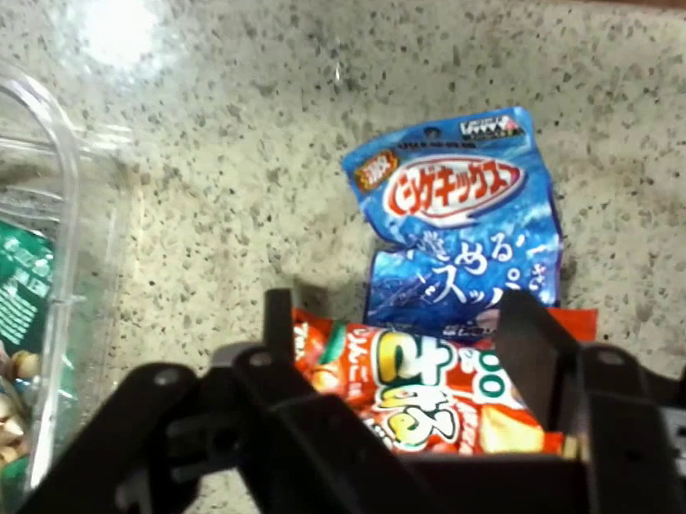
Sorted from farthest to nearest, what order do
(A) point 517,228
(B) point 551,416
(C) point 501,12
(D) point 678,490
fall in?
1. (C) point 501,12
2. (A) point 517,228
3. (B) point 551,416
4. (D) point 678,490

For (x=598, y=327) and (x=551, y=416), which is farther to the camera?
(x=598, y=327)

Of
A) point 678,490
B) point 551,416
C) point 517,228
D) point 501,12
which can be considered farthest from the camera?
point 501,12

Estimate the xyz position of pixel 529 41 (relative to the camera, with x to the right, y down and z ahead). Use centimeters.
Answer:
(8.1, -9.4, 27.1)

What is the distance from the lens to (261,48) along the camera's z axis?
0.895 ft

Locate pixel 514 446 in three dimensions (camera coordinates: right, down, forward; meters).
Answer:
(0.062, 0.070, 0.224)

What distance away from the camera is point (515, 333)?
0.16 meters

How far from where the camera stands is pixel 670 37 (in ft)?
0.89

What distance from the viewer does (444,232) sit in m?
0.25

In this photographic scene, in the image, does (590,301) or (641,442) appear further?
(590,301)

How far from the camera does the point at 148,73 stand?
0.900 feet

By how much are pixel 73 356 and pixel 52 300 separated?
0.311 ft

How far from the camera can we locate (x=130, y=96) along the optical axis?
0.28 meters

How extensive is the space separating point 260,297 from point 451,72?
13.3 cm

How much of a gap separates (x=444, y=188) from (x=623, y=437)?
16.7 cm

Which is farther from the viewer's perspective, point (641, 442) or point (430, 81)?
point (430, 81)

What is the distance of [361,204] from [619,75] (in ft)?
0.41

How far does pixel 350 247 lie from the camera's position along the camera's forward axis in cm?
27.7

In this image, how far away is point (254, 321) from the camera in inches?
10.99

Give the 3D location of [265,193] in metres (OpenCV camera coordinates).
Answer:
(-0.036, -0.030, 0.276)

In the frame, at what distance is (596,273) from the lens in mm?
277

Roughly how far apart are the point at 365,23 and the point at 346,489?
0.23 metres

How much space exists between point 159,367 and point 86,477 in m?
0.03
